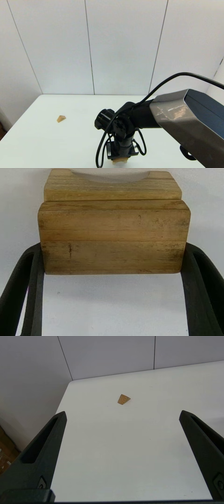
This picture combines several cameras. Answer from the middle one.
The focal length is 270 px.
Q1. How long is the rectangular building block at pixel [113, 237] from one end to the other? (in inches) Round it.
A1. Estimated 3 inches.

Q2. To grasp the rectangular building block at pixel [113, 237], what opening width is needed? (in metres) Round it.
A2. 0.04 metres

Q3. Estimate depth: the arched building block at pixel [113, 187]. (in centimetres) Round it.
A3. Estimated at 13 centimetres.

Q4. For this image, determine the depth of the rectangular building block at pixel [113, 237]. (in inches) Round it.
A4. The depth is 5 inches.

